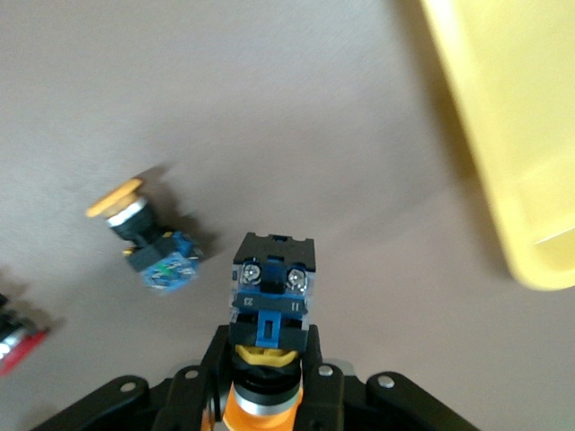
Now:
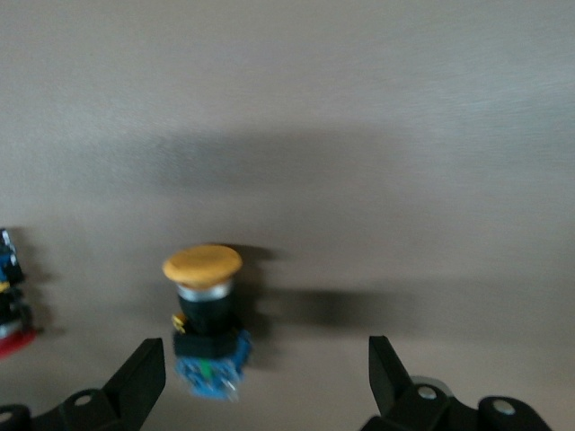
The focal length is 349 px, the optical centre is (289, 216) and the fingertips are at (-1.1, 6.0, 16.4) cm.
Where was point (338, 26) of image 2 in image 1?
out of view
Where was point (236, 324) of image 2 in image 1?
[169, 230]
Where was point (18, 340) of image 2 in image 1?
[32, 342]
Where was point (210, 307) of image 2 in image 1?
[135, 222]
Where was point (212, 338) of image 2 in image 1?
[152, 244]
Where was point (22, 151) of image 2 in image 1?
out of view
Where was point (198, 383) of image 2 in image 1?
[167, 283]
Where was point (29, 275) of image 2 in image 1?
[9, 294]
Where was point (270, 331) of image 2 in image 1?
[200, 224]
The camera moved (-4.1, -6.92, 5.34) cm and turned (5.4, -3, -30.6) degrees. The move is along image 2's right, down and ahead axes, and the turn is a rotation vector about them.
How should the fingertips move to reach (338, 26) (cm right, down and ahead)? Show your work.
Same point in image 1: out of view, so can't triangulate
Depth ≈ 16.1 cm
Right of the camera = (x − centre x) × depth ÷ focal length = (338 − 289) × 16.1 ÷ 349 = 2.3 cm
Down from the camera = (y − centre y) × depth ÷ focal length = (26 − 216) × 16.1 ÷ 349 = -8.8 cm
From the fingertips = (right, down, depth) − fingertips = (2.3, -8.8, 16.1) − (-1.1, 6.0, 16.4) = (3.4, -14.8, -0.3) cm
Between the fingers? no
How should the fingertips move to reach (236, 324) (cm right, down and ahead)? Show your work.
Same point in image 1: (169, 230)
Lens distortion: small
Without the rotation = (169, 230) rotated by (-5.4, 3, 30.6) degrees = (189, 204)
Parallax in y = 204 − 324 = -120 px
Pixels from centre = 204 − 216 = -12 px
Depth = (focal length × move down − pixels from centre × move ahead) ÷ parallax = (349 × (-6.92) − (-12) × 5.34) ÷ (-120) = (-2415.08 − (-64.08)) ÷ (-120) = -2351 ÷ (-120) = 19.6 cm
Right of the camera = (x − centre x) × depth ÷ focal length = (236 − 289) × 19.6 ÷ 349 = -3.0 cm
Down from the camera = (y − centre y) × depth ÷ focal length = (324 − 216) × 19.6 ÷ 349 = 6.1 cm
From the fingertips = (right, down, depth) − fingertips = (-3.0, 6.1, 19.6) − (-1.1, 6.0, 16.4) = (-1.9, 0.1, 3.2) cm
Between the fingers? no
